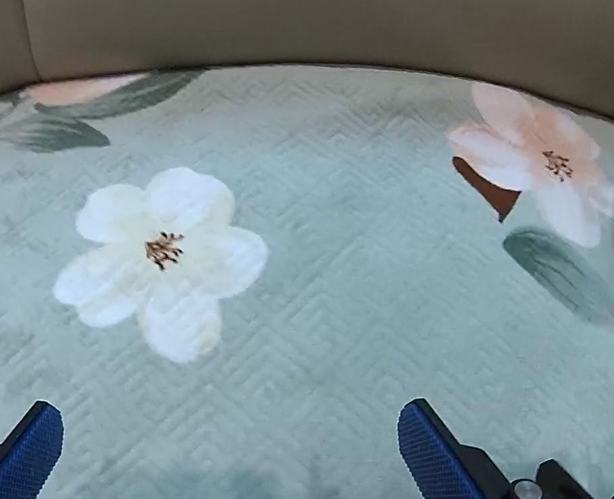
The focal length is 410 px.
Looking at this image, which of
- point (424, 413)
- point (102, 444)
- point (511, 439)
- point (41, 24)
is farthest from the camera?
point (41, 24)

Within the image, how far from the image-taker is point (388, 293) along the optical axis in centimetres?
25.4

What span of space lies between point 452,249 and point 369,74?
7.11 inches

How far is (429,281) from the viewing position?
0.864ft

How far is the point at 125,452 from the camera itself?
18.4 cm

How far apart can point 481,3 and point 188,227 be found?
1.076 ft

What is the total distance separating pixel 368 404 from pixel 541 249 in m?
0.191

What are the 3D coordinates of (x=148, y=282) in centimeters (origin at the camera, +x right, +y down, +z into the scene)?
(-9.6, 2.0, 24.0)

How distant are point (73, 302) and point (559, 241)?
0.366m

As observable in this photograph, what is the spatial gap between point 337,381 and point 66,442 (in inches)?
6.13

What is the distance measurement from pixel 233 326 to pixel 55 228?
14.8 cm

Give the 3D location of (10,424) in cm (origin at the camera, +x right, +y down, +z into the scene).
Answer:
(-16.6, 9.9, 17.6)

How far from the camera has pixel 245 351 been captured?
22.5 cm

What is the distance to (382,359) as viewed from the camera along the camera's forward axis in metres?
0.230

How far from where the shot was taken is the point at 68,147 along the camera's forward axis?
11.54 inches

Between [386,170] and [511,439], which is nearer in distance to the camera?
[511,439]

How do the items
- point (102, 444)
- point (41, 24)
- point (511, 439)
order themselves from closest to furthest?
point (102, 444) → point (511, 439) → point (41, 24)

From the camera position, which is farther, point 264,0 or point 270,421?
point 264,0

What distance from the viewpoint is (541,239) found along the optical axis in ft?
0.974

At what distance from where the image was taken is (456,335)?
0.245m

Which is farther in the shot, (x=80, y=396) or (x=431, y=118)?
(x=431, y=118)

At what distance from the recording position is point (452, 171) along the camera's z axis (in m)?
0.321

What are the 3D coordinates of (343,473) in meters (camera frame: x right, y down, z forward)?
(0.023, 0.116, 0.195)
